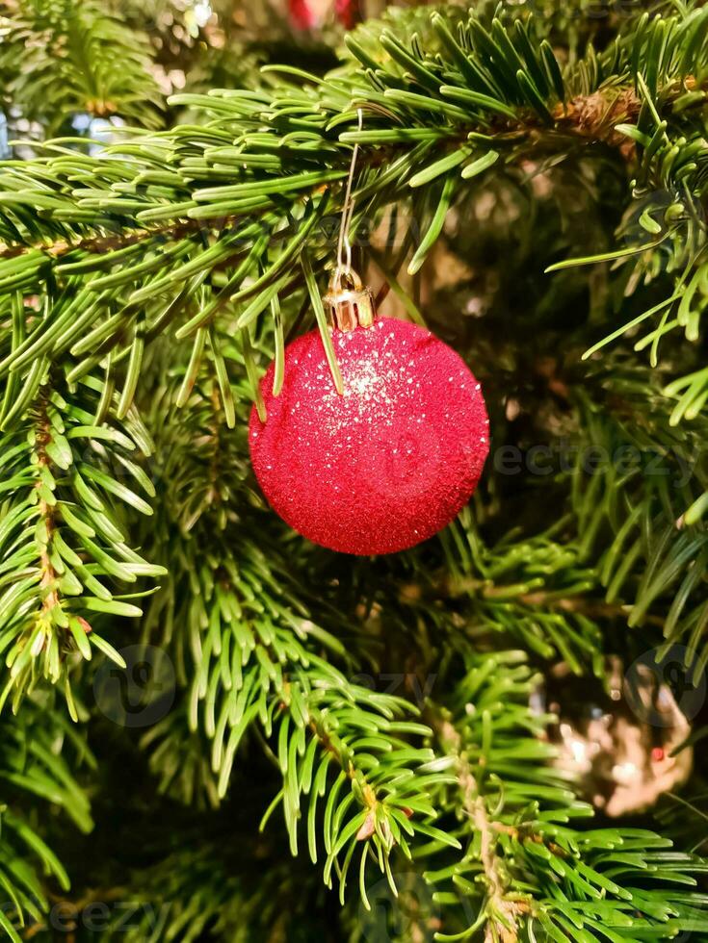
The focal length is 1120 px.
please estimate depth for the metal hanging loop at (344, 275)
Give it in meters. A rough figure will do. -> about 0.29 m
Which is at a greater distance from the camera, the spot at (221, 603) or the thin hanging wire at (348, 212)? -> the spot at (221, 603)
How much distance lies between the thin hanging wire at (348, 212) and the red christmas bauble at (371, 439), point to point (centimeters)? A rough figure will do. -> about 6 cm
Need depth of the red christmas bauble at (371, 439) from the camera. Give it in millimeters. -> about 274 mm
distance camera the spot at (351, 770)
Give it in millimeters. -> about 292 mm
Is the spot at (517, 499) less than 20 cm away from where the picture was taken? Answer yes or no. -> no
